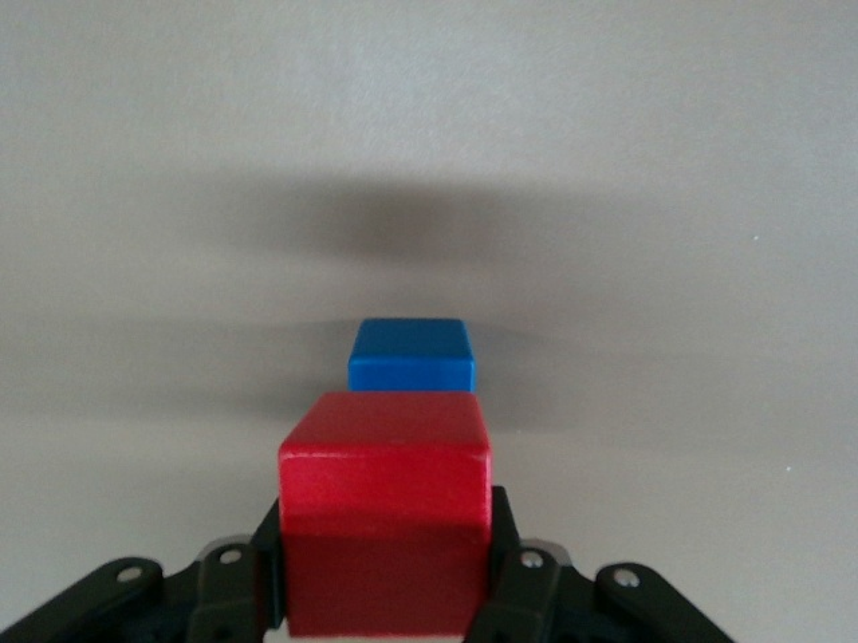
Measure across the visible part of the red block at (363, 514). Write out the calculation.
Actual size ≈ 5.1 cm
Opposite edges: (280, 514), (489, 514)
Size in pixels = 489 - 280 = 209 px
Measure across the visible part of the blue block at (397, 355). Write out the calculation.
Actual size ≈ 4.8 cm
Opposite edges: (351, 355), (472, 355)
Size in pixels = 472 - 351 = 121 px
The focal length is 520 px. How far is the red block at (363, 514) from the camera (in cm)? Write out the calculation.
Depth = focal length · actual size / size in pixels = 520 · 5.1 / 209 = 12.7 cm
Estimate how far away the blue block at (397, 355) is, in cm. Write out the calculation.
Depth = focal length · actual size / size in pixels = 520 · 4.8 / 121 = 20.6 cm
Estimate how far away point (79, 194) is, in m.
0.23
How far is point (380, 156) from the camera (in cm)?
22.3
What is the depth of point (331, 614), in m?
0.13
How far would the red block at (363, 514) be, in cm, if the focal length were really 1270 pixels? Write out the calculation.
Depth = focal length · actual size / size in pixels = 1270 · 5.1 / 209 = 31.0 cm
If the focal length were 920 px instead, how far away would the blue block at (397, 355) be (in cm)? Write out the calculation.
Depth = focal length · actual size / size in pixels = 920 · 4.8 / 121 = 36.5 cm
